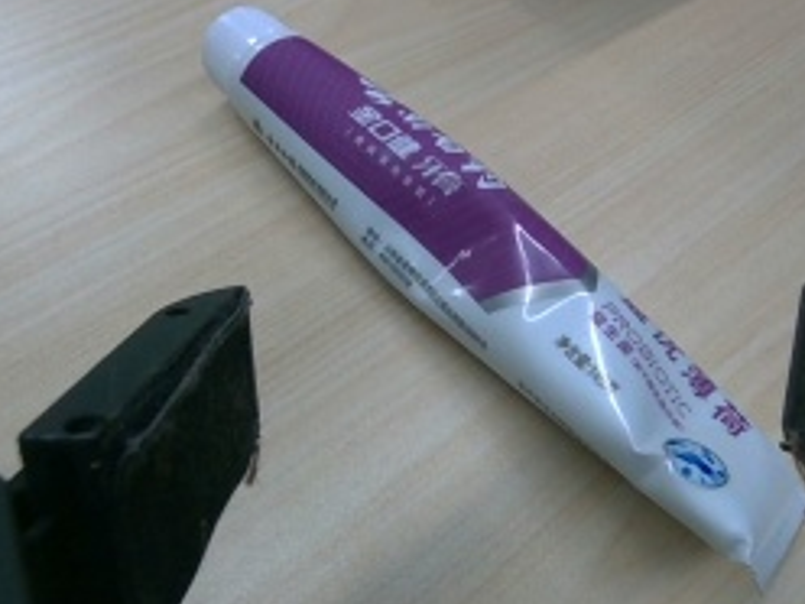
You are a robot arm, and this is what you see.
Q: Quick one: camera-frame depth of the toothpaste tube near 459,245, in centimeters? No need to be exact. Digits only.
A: 16
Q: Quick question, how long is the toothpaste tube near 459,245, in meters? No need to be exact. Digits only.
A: 0.19
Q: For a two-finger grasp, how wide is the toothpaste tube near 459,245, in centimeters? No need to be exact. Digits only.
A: 3
